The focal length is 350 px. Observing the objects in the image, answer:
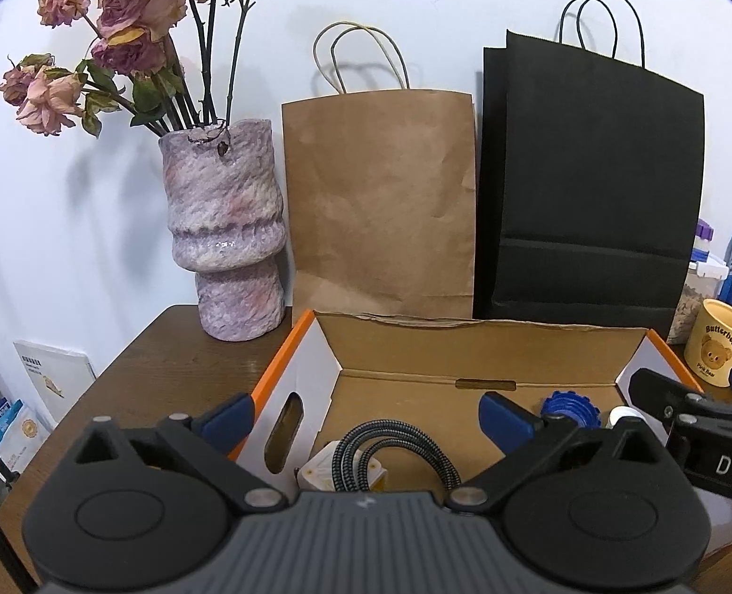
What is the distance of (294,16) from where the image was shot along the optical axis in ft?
1.033

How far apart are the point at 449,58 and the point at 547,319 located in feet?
1.016

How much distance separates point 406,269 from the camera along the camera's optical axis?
362 mm

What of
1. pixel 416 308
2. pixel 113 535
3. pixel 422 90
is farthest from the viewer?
pixel 416 308

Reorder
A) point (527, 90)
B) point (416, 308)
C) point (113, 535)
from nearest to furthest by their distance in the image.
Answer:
point (113, 535) < point (527, 90) < point (416, 308)

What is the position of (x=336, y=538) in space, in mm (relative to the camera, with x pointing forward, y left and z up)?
(47, 5, -39)

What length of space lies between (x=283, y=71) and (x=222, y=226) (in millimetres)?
208

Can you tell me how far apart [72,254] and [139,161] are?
264mm

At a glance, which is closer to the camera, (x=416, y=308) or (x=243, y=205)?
(x=243, y=205)

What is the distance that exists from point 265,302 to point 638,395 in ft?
1.186

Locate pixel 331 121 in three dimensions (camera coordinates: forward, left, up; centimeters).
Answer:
(33.2, 3.5, 18.2)

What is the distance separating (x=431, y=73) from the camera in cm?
33.7

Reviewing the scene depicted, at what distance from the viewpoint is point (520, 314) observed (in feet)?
1.083

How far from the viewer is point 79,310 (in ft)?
1.795

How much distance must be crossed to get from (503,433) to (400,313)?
0.264 meters

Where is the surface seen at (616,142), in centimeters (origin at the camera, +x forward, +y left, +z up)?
(24.7, -23.7, 14.9)

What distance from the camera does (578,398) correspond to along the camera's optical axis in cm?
25.0

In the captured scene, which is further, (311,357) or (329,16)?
(329,16)

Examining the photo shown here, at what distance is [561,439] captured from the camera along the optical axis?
7.6 centimetres

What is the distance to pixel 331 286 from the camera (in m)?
0.396

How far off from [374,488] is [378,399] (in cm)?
11.2

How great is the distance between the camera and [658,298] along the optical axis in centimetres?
30.0

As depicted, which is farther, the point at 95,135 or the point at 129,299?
the point at 129,299
